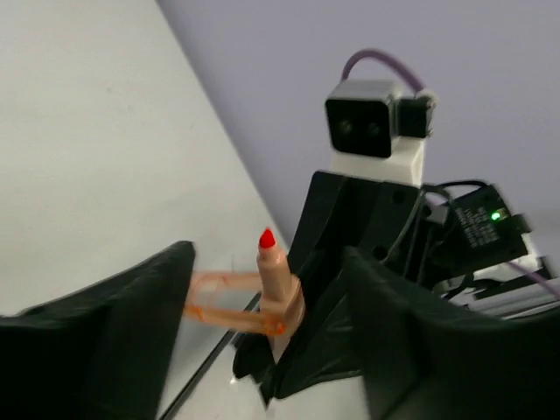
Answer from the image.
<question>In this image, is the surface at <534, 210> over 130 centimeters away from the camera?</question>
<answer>no</answer>
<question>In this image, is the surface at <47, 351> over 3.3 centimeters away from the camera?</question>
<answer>yes</answer>
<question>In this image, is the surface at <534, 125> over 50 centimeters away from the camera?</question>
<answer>yes</answer>
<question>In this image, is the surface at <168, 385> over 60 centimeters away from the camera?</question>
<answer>no</answer>
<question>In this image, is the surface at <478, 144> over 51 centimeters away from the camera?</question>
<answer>yes</answer>
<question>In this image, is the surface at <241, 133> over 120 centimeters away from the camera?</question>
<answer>no</answer>
